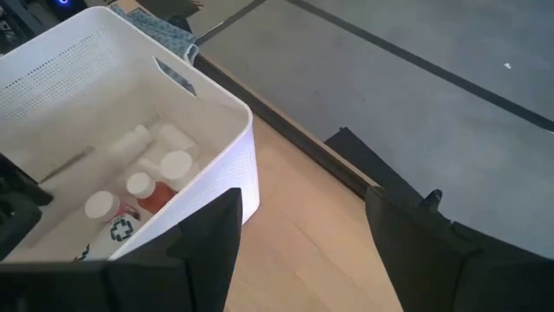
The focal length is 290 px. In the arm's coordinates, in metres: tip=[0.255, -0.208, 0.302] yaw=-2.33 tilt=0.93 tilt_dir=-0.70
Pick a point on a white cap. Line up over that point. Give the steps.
White cap: pixel (141, 185)
Where the gripper would land: (306, 298)
Offset right in the picture ≈ -0.199 m
Offset up in the picture ≈ 0.118 m
Picture right, in the arm's axes = (cos(yaw), sin(yaw)) = (cos(-2.33), sin(-2.33)) = (-0.688, -0.725)
Picture up, in the arm's axes = (-sin(yaw), cos(yaw)) = (0.725, -0.688)
Move = offset right × picture right + offset up × picture up = -0.199 × (-0.688, -0.725) + 0.118 × (0.725, -0.688) = (0.222, 0.063) m
Target = tip + move = (0.255, -0.208) + (0.222, 0.063) = (0.477, -0.145) m
Length of the move = √(0.222² + 0.063²) = 0.231 m
Already lined up (within 0.02 m)? 0.231 ≥ 0.02, so no
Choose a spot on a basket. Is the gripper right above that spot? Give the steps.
Basket: pixel (87, 87)
Where the gripper would land: (306, 298)
Offset right in the picture ≈ -0.304 m
Offset up in the picture ≈ 0.264 m
Picture right, in the arm's axes = (cos(yaw), sin(yaw)) = (cos(-2.33), sin(-2.33)) = (-0.688, -0.725)
Picture up, in the arm's axes = (-sin(yaw), cos(yaw)) = (0.725, -0.688)
Move = offset right × picture right + offset up × picture up = -0.304 × (-0.688, -0.725) + 0.264 × (0.725, -0.688) = (0.401, 0.039) m
Target = tip + move = (0.255, -0.208) + (0.401, 0.039) = (0.656, -0.169) m
Length of the move = √(0.401² + 0.039²) = 0.403 m
Lined up (within 0.02 m)? 0.403 ≥ 0.02, so no
